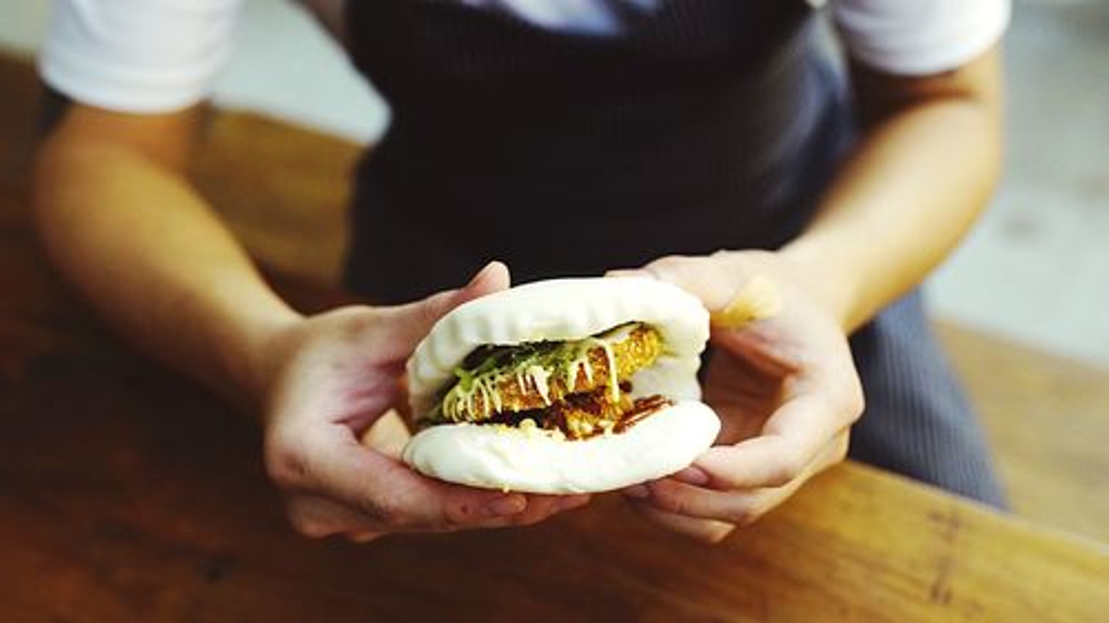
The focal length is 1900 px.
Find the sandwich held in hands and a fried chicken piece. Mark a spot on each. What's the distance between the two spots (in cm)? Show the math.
Sandwich held in hands: at (562, 386), depth ~ 64.7 cm
Fried chicken piece: at (557, 380), depth ~ 64.7 cm
Offset across the image ~ 0.3 cm
Depth offset = 64.7 - 64.7 = 0.0 cm
Straight-line distance = sqrt(offset across the image**2 + depth offset**2) = sqrt(0.3**2 + 0.0**2) = 0.3 cm
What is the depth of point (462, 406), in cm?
65.3
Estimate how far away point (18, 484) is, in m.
0.767
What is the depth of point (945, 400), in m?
0.922
